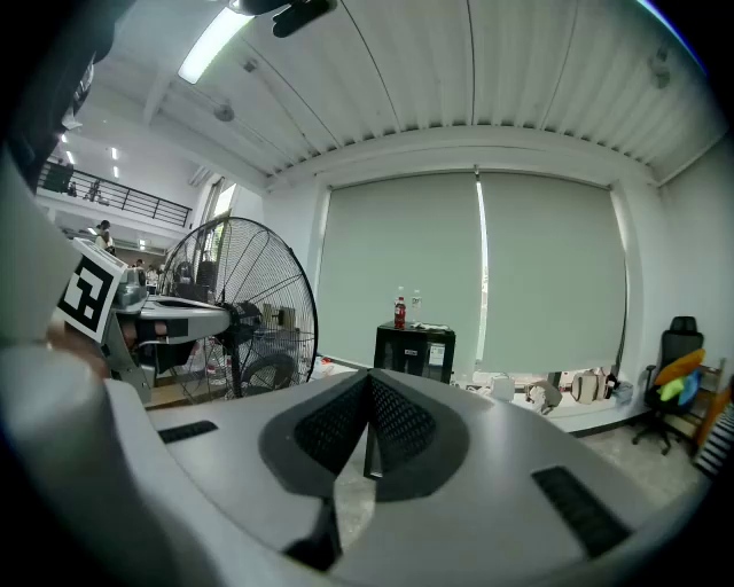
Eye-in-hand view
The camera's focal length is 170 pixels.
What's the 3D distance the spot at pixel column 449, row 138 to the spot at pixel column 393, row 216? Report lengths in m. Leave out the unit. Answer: 0.98
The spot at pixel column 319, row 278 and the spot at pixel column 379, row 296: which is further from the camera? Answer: spot at pixel column 319, row 278
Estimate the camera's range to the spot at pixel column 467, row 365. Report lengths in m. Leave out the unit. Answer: 1.35
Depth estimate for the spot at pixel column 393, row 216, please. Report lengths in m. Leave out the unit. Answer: 1.73
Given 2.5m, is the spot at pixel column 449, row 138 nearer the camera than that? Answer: yes
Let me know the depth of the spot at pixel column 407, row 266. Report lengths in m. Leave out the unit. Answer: 1.64
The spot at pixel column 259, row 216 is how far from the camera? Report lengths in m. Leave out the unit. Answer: 2.32
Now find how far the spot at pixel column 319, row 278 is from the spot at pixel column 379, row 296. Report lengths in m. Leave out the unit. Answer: 0.78
